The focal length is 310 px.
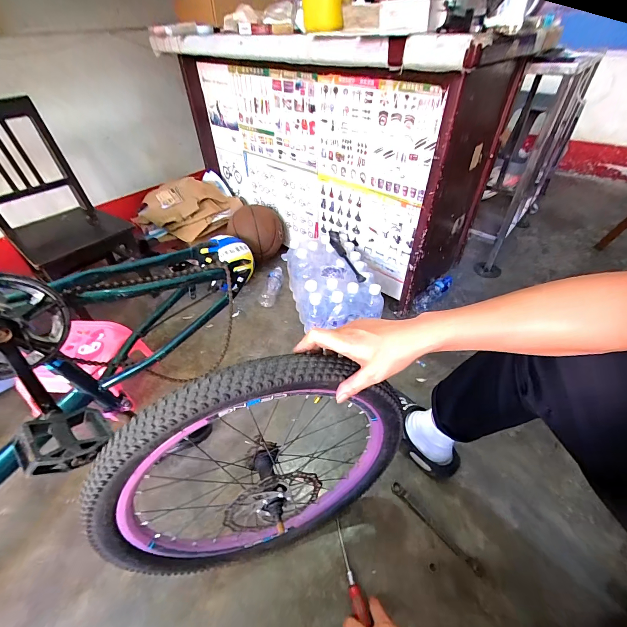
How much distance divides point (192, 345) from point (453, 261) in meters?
1.058

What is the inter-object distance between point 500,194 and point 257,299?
57.30 inches

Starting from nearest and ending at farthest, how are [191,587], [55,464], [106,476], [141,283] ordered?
[106,476], [55,464], [141,283], [191,587]

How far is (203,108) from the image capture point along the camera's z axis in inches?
49.98

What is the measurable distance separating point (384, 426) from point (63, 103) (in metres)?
1.562

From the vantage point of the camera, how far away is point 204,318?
63.6 cm

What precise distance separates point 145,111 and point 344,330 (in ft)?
4.796

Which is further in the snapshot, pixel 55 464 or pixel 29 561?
pixel 29 561

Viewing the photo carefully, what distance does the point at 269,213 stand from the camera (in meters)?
1.314

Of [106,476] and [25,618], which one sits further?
[25,618]

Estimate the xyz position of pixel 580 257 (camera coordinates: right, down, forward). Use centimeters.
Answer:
(123.6, -26.0, 142.9)

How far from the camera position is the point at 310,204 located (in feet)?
3.943

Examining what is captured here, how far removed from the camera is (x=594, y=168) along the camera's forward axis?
1909 mm

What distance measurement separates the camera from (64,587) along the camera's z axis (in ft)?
1.959

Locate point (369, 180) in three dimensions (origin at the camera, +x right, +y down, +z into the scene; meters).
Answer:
(0.172, -0.410, 0.956)

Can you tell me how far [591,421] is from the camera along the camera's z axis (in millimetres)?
382

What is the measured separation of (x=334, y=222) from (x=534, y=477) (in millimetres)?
949

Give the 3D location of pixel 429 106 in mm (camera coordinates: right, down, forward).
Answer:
(277, -495, 740)

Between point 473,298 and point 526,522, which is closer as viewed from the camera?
point 526,522

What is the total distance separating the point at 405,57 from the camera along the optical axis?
0.591m

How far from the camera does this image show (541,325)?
13.45 inches

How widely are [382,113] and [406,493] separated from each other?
94.3cm

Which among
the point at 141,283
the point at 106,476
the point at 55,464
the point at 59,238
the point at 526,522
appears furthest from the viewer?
the point at 59,238
